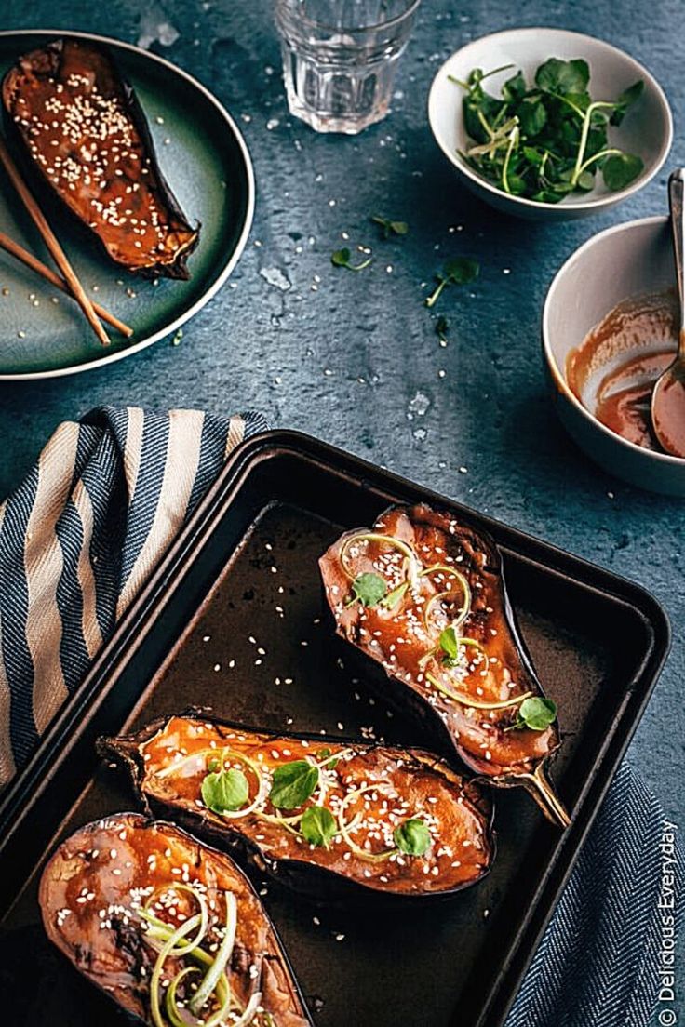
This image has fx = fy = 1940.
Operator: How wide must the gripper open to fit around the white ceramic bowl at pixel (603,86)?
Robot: 12.5 centimetres
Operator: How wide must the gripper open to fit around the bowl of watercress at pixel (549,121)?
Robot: 12.3 centimetres
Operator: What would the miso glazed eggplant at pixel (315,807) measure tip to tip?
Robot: 16.4 centimetres
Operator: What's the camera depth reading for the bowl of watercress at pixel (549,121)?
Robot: 97.7 centimetres
